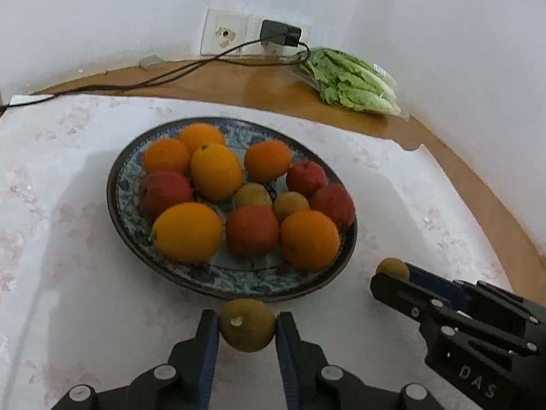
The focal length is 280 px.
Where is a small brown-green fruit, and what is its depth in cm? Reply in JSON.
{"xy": [247, 330], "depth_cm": 11.0}
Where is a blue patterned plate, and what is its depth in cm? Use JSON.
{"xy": [128, 218], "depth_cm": 15.5}
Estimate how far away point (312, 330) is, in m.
0.155
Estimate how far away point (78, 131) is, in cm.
21.5
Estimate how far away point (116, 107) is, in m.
0.254
